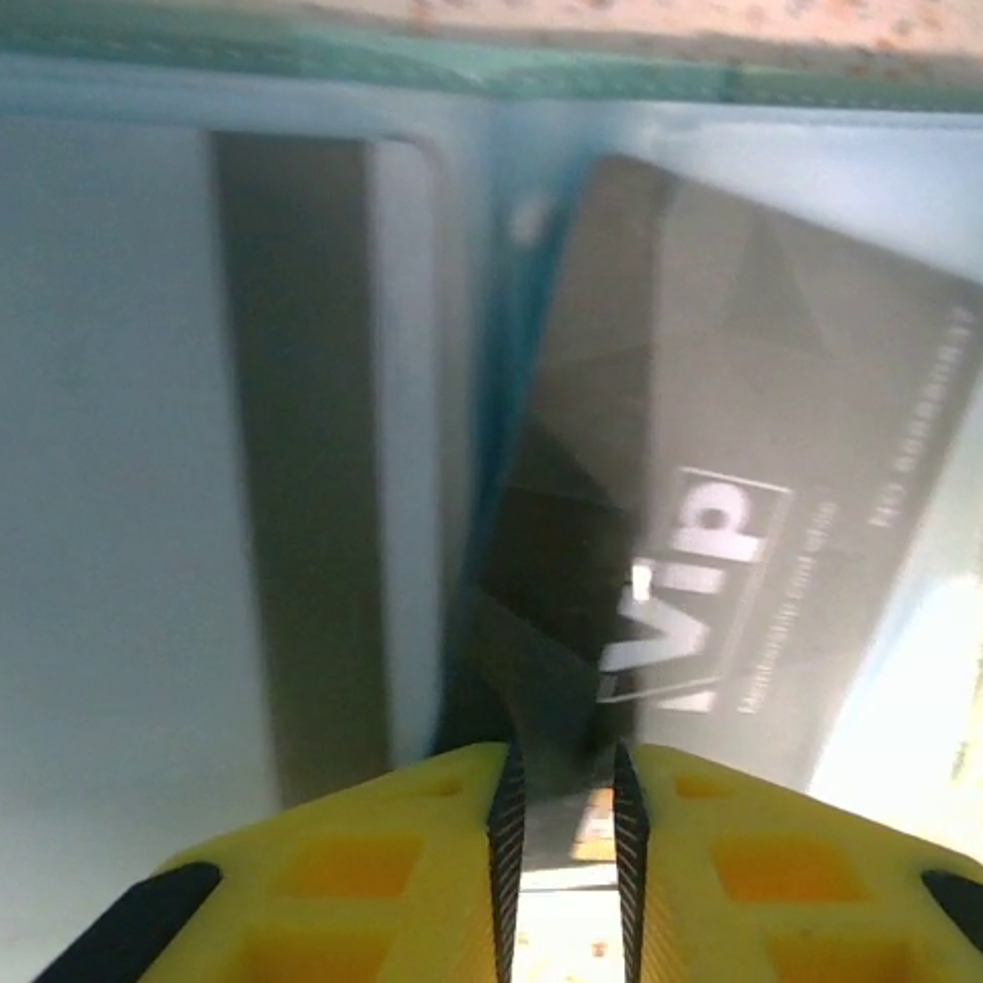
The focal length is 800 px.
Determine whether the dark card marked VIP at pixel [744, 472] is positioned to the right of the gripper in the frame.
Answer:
yes
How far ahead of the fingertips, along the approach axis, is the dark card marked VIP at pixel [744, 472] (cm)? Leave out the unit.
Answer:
1.3
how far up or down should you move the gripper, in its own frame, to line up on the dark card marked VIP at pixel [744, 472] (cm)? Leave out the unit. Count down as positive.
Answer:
-3.4
